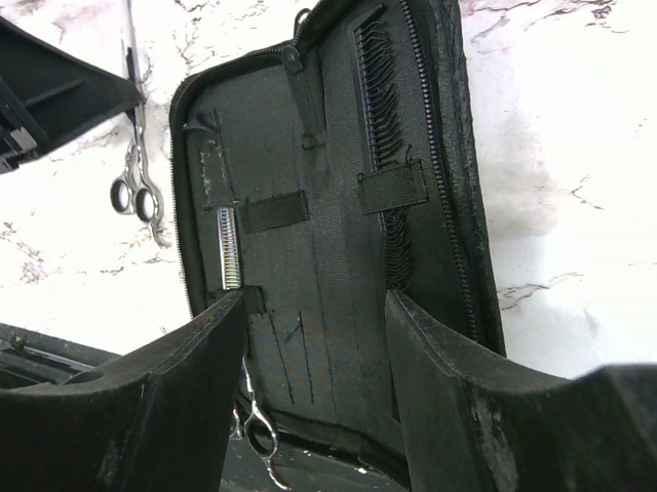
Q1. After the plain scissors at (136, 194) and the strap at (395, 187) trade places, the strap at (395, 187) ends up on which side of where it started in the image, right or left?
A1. left

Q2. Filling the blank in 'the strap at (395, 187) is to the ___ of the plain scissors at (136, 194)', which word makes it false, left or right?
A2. left

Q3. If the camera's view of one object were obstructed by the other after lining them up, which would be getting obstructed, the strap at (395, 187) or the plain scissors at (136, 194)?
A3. the plain scissors

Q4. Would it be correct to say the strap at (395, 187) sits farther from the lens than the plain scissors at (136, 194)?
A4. no

